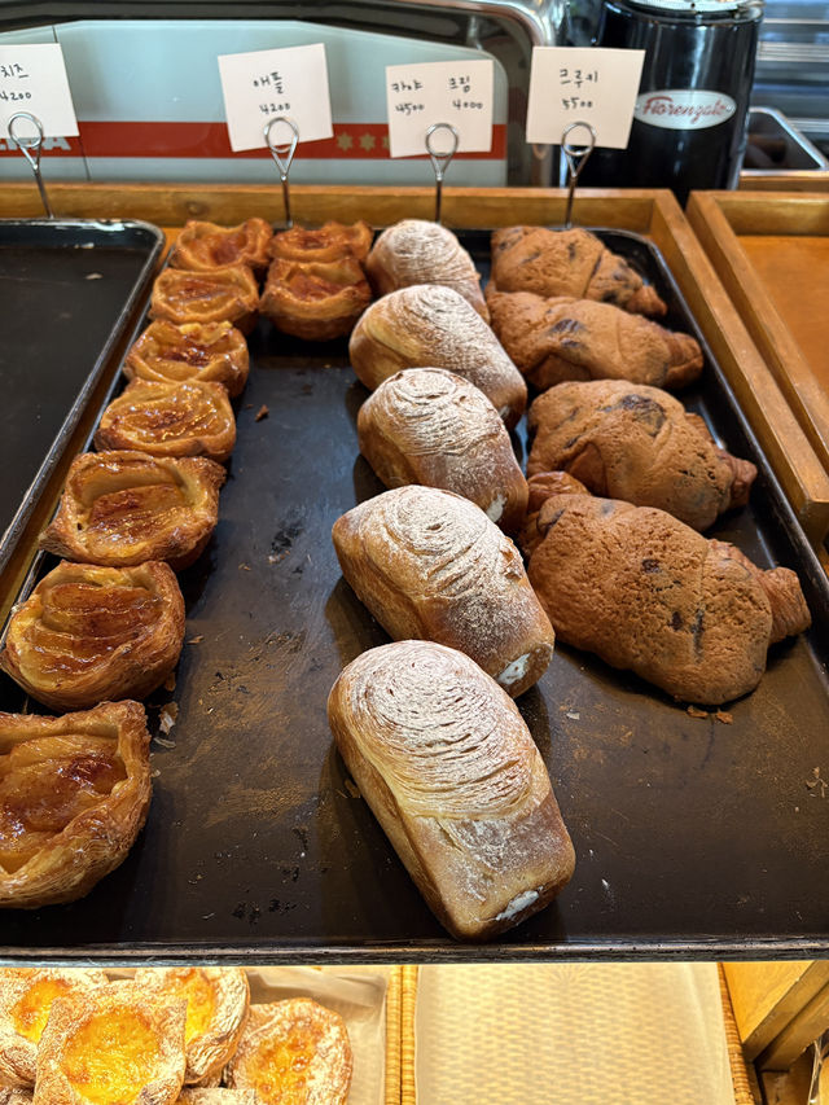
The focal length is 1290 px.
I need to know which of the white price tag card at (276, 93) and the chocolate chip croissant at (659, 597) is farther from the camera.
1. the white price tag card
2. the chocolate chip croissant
1.
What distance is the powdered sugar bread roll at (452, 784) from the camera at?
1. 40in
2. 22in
2.
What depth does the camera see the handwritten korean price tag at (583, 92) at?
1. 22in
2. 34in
2.
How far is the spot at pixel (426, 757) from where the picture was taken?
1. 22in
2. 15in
1.
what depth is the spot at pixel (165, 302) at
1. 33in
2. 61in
1.
